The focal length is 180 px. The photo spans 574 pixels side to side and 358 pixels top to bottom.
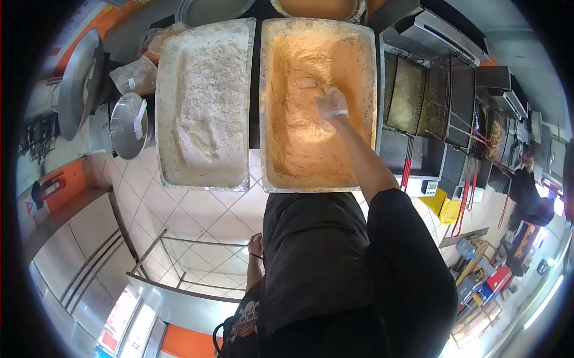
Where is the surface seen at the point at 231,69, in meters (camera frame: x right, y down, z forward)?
(-0.212, -0.384, 0.485)

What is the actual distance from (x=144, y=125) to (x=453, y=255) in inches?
140.10

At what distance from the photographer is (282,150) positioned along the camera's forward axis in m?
0.60

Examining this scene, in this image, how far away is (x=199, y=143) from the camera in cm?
52.3

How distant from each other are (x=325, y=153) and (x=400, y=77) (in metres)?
0.45

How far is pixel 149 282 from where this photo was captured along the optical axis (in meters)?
1.62

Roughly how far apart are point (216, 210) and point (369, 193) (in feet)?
4.89

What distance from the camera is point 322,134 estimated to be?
1.904 ft

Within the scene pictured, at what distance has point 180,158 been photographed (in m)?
0.57

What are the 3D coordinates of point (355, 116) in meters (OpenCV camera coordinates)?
(0.196, -0.232, 0.559)

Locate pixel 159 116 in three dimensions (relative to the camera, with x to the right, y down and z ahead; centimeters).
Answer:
(-42.4, -21.6, 41.9)

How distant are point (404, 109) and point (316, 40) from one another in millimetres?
440

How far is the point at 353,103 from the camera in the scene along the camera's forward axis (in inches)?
21.66

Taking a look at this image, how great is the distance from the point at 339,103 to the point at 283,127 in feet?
0.66

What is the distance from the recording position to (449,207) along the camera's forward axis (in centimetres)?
113.1

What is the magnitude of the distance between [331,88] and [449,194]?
816 millimetres

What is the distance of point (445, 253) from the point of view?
6.591 feet

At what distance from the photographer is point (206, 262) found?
1.78 metres
